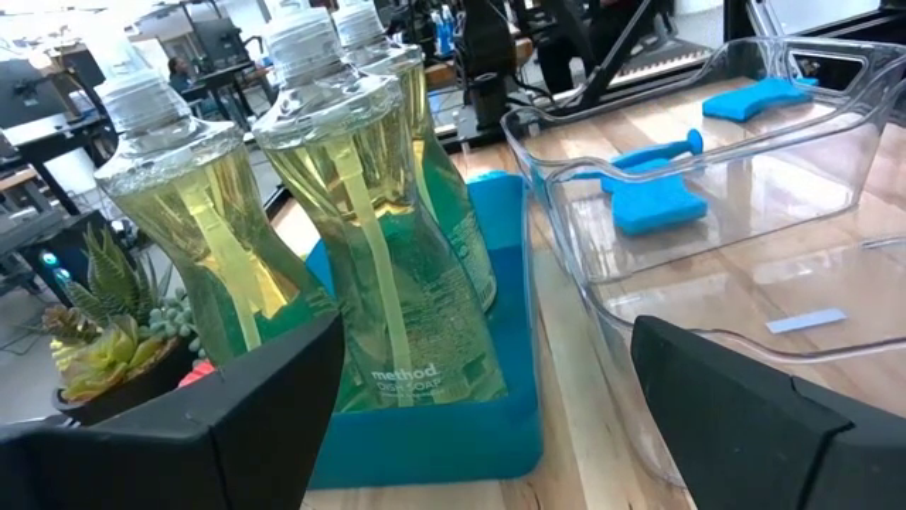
Distance of the tray at column 457, row 441 from the gripper fingertips in mm? Format: JSON
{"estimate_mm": 142}
How much approach distance remains between the fingertips and the small green potted plant in mm? Format: JSON
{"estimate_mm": 199}
Q: lateral offset of the soap bottle at column 331, row 133 from the end effector's fingertips. In mm, please. Format: JSON Count right as positive.
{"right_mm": -56}
how far till the fingertips are even with the soap bottle at column 331, row 133
In mm, please. Format: JSON
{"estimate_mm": 76}
